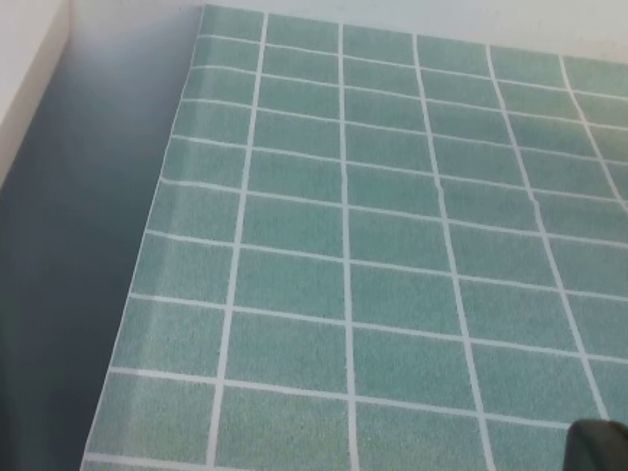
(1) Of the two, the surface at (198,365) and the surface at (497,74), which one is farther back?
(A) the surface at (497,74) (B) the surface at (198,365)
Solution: (A)
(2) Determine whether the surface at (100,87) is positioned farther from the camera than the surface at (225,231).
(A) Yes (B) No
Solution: (A)
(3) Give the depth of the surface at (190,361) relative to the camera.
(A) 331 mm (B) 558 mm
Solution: (A)
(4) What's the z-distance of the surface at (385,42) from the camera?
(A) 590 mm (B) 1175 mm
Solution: (A)
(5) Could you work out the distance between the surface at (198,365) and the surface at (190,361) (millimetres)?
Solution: 4 mm.
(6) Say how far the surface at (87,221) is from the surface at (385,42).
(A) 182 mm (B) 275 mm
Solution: (B)
